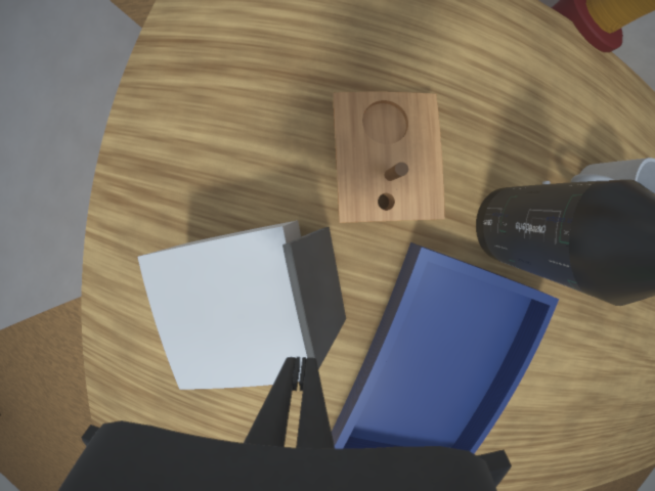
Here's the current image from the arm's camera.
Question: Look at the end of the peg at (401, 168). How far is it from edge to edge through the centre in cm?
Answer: 0.8

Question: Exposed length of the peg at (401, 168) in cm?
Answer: 3.9

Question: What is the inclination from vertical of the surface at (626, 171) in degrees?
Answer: 0

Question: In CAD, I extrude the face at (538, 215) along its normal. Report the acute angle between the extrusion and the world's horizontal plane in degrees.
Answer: 0

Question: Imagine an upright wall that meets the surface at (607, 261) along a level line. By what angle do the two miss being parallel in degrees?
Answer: 27

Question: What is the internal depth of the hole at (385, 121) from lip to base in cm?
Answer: 0.7

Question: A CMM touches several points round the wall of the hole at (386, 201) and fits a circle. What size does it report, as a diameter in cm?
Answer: 1.3

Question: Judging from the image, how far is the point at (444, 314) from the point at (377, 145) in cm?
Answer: 15.1

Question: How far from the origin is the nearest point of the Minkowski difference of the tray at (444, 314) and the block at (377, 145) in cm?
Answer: 1.9

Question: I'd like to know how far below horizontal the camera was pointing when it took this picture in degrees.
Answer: 83

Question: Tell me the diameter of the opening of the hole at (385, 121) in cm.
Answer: 3.4

